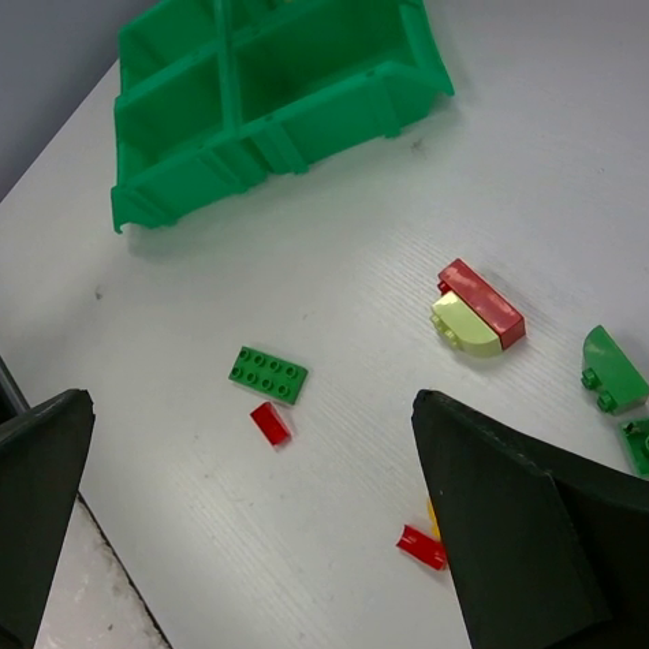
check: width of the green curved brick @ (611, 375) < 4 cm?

yes

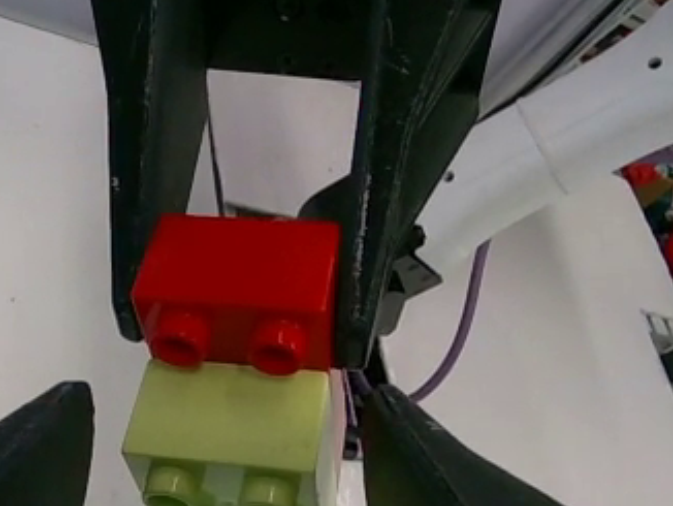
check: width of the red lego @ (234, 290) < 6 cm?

yes

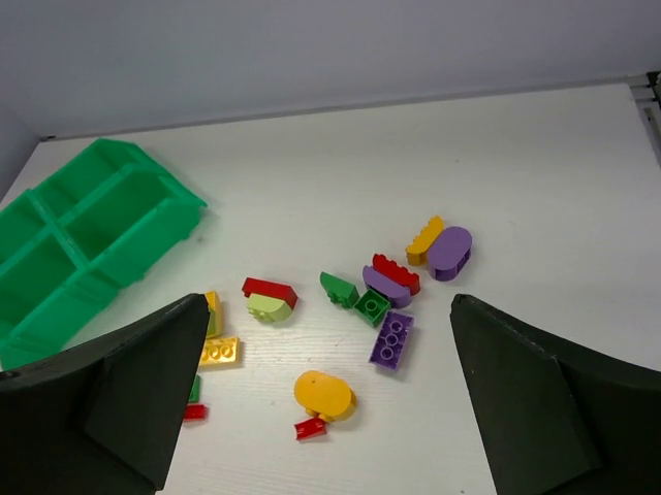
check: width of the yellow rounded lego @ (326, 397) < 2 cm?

no

